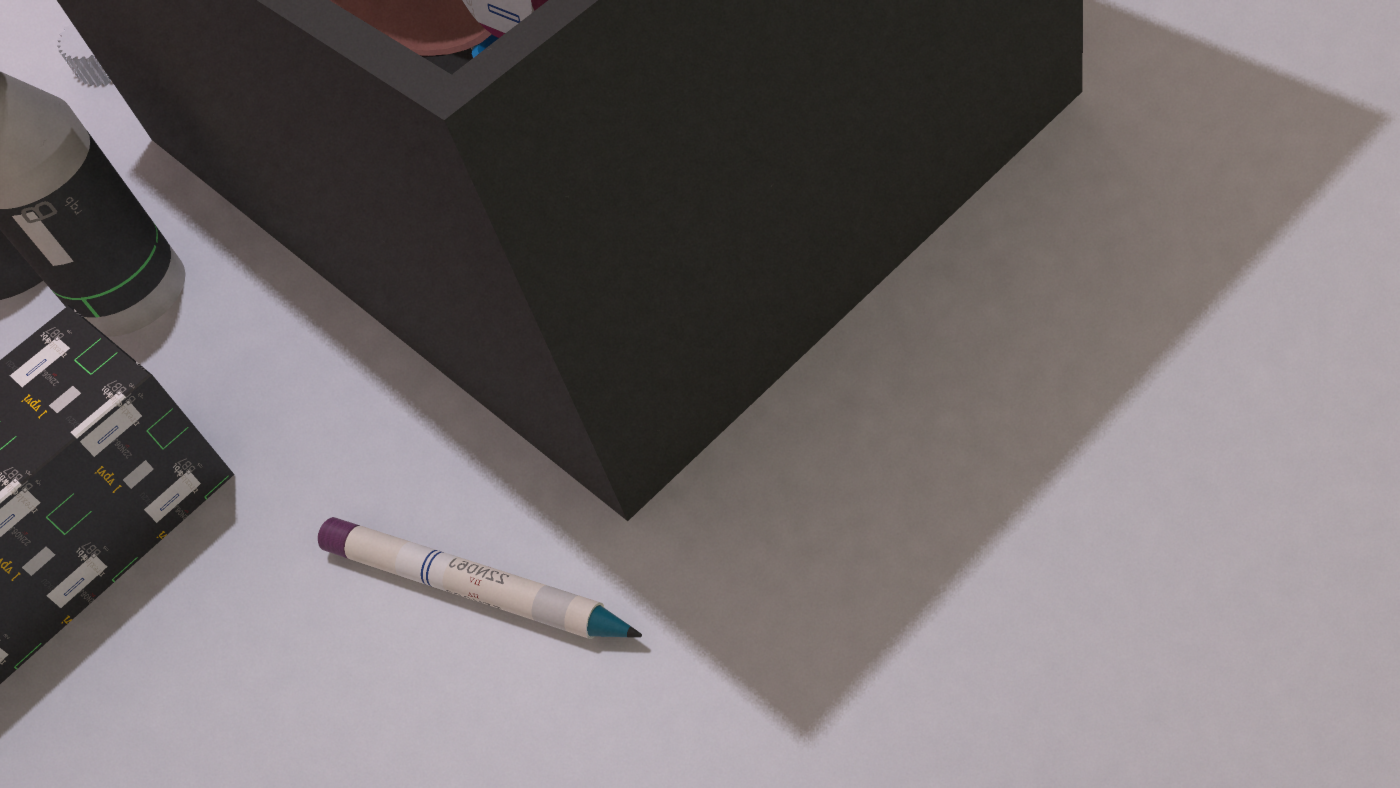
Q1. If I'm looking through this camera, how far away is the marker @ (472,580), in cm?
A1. 56.7

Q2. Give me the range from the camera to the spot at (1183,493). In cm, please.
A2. 54.2

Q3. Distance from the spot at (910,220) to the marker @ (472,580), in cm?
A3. 24.1

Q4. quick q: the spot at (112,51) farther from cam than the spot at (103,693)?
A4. Yes

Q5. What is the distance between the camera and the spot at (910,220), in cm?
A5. 62.6

